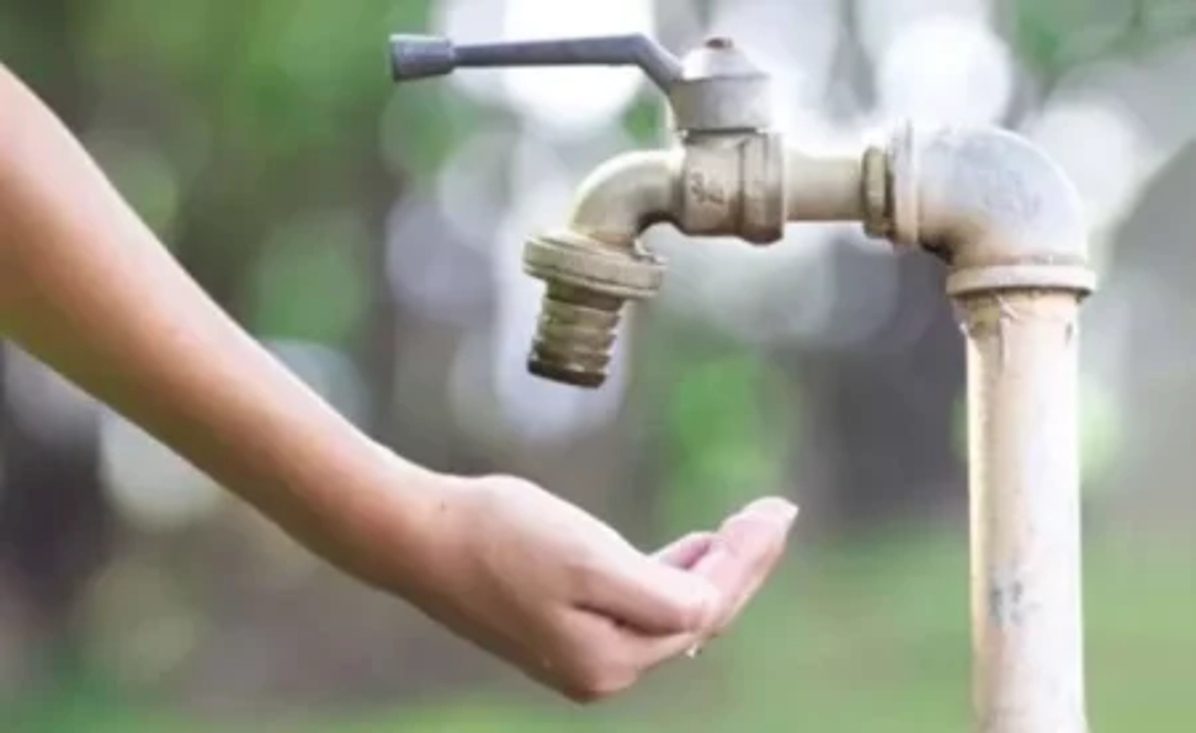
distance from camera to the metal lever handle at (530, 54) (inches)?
Roughly 28.9 in.

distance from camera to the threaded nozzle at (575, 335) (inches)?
Roughly 28.7 in.

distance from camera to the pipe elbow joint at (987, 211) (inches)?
Roughly 28.8 in.

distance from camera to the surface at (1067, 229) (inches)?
Roughly 28.9 in.

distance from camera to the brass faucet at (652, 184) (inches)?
Roughly 29.3 in.

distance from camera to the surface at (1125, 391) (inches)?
Roughly 43.4 in.

